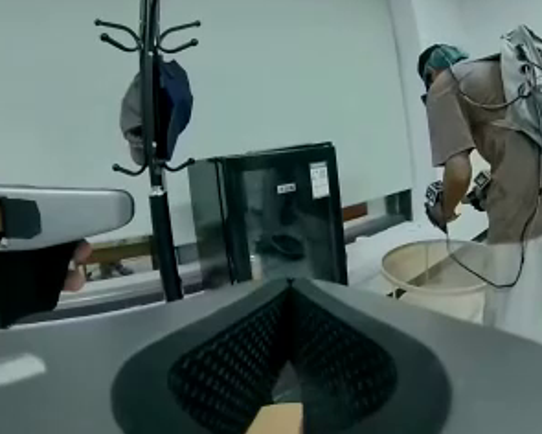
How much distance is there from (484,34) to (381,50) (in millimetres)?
1304

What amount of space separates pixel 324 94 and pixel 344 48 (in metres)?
0.405

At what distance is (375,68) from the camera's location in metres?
1.733

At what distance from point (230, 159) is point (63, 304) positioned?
1162mm

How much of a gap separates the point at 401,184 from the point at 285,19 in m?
1.447

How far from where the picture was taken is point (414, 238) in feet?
6.050

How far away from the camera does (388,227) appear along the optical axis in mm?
2023

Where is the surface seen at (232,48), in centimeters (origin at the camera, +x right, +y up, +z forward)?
(-21.6, 85.7, 126.2)

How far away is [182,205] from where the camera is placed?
4.245 ft

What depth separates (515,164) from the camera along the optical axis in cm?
60.5

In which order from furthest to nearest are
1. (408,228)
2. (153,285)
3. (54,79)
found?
(408,228) → (153,285) → (54,79)

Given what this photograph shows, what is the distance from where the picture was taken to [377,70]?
174.6 cm

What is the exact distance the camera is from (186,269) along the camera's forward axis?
1.440 meters

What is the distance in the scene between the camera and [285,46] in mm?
1393

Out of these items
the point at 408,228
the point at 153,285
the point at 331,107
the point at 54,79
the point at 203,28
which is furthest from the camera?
the point at 408,228

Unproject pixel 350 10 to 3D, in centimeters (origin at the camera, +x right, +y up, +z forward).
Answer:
(55.7, 145.0, 156.8)

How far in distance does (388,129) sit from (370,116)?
20.6cm

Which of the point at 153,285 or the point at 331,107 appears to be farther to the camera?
the point at 331,107

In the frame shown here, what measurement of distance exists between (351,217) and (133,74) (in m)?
1.726

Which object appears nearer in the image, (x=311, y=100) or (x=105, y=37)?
(x=105, y=37)

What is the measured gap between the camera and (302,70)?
4.802 ft

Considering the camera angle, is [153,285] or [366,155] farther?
[366,155]

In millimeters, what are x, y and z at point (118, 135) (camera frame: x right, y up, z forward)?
(-677, 331, 1115)
